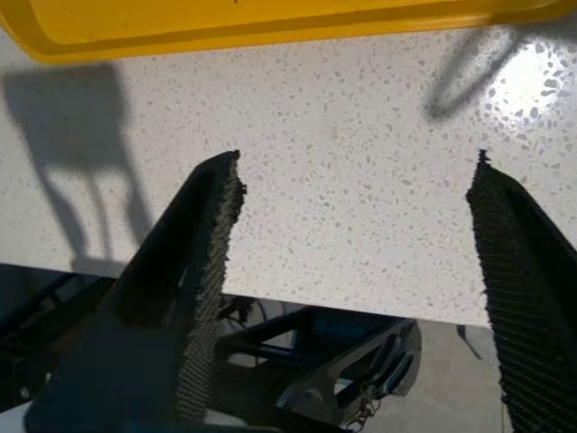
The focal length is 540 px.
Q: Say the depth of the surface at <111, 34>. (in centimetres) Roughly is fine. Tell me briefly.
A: 36 cm.
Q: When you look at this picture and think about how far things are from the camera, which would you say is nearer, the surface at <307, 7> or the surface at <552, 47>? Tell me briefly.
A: I'd say the surface at <552, 47>.
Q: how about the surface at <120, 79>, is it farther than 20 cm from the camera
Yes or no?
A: yes
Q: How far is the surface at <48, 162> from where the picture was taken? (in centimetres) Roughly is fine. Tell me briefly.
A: Its depth is about 45 cm.
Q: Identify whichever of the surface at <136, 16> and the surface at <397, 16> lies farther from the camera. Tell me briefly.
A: The more distant is the surface at <136, 16>.
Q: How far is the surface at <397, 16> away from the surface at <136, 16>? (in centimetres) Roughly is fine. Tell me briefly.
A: About 17 cm.
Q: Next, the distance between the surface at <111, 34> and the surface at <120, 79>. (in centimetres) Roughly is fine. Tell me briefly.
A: It's about 3 cm.
